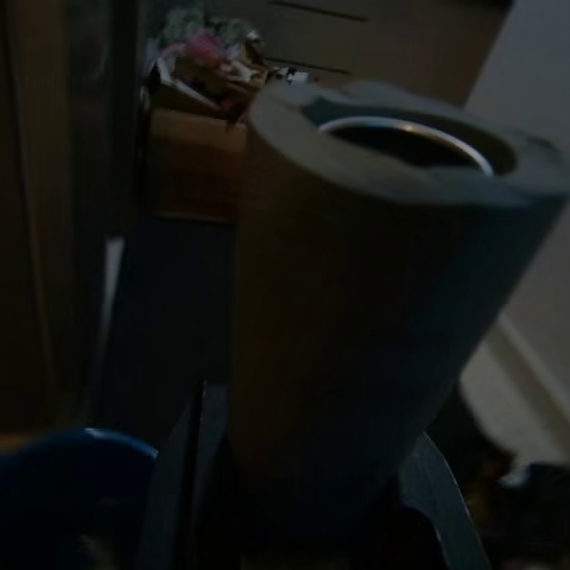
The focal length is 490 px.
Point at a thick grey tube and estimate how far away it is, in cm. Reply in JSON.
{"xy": [379, 264], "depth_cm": 5.4}
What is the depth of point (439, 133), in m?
0.061
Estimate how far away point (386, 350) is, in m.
0.061
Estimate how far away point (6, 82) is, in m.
0.507
